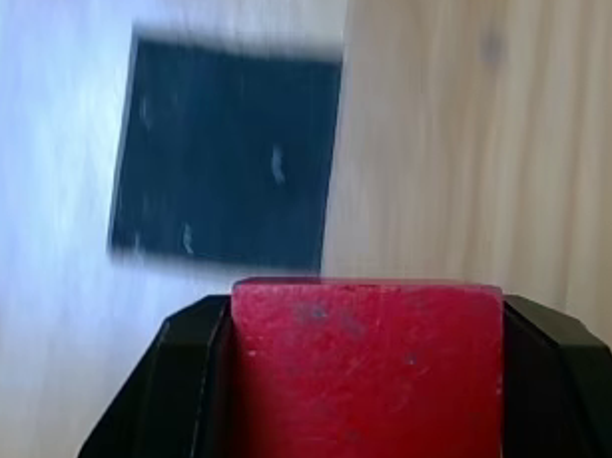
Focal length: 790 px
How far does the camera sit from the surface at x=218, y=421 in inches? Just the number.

3.9

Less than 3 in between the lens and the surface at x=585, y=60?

no

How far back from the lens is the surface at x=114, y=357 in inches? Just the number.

6.9

